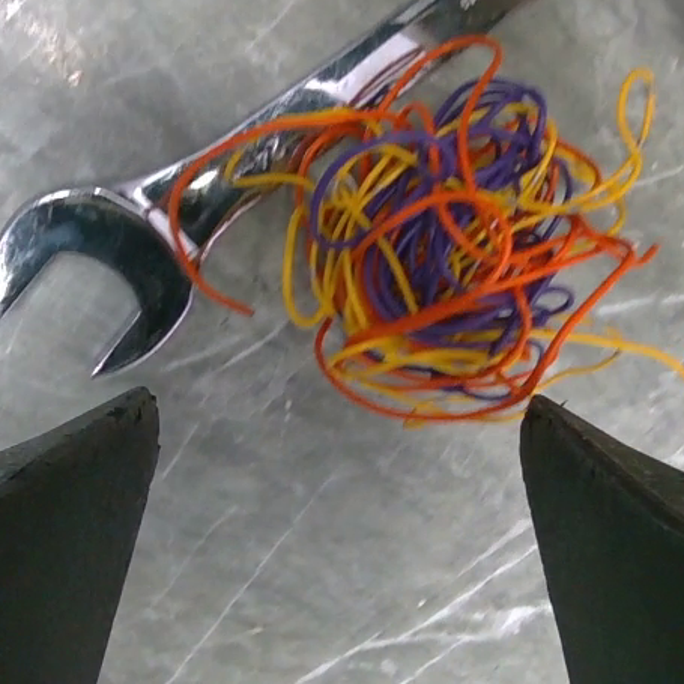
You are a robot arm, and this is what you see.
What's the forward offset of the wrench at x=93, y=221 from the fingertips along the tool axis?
0.041 meters

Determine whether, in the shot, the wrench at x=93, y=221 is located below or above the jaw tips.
Above

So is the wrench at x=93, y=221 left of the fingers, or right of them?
Left

